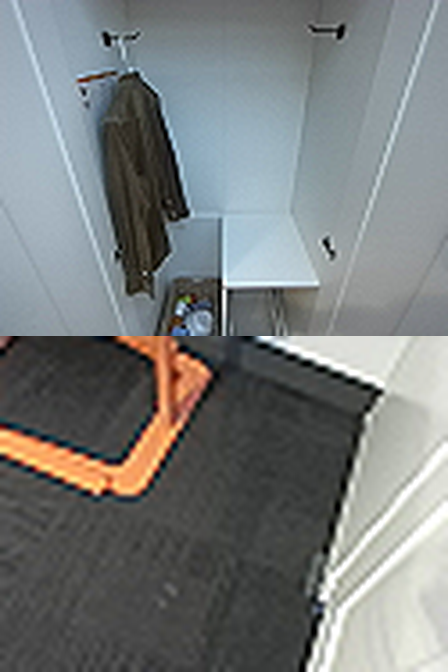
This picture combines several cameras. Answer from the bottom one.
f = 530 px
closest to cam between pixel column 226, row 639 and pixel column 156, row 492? Pixel column 226, row 639.
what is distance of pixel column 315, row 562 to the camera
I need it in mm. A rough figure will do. About 1111 mm.
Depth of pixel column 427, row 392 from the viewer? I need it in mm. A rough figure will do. About 894 mm.
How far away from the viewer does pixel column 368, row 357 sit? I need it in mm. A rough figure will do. About 1239 mm.
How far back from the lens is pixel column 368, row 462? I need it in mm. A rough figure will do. About 1147 mm.
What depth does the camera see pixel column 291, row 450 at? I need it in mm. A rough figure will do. About 1277 mm.
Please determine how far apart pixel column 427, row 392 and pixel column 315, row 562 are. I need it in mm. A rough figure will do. About 416 mm.
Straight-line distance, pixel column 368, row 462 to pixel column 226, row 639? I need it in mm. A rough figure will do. About 492 mm.
